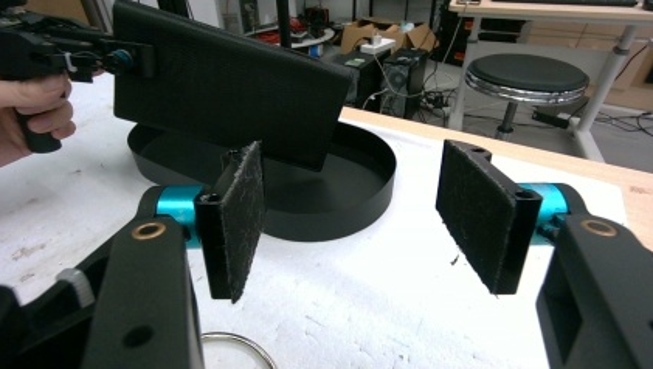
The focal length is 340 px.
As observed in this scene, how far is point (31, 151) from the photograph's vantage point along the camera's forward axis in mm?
289

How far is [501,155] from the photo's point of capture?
0.364 metres

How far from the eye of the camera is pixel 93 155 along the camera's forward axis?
380 mm

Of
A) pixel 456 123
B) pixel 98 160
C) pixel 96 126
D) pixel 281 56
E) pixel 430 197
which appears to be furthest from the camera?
pixel 456 123

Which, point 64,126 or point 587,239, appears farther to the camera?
point 64,126

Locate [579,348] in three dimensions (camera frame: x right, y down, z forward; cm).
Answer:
(4.5, 2.9, 5.9)

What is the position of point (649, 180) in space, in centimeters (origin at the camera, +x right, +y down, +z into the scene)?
(32.7, -0.4, 34.0)

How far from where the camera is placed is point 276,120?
0.279m

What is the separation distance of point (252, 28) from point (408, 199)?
3.052 m

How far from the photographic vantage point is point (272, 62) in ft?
0.844

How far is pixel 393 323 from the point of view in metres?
0.208

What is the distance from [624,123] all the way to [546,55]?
0.669 metres

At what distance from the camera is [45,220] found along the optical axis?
29.0cm

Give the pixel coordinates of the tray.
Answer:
(321, 208)

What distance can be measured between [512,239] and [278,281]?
183 millimetres

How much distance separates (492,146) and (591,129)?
1725 mm

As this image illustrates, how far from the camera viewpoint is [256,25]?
2941 mm

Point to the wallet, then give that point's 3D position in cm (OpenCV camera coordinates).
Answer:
(222, 84), at (-8.3, -8.0, 26.8)

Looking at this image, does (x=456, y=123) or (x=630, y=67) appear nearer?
(x=456, y=123)
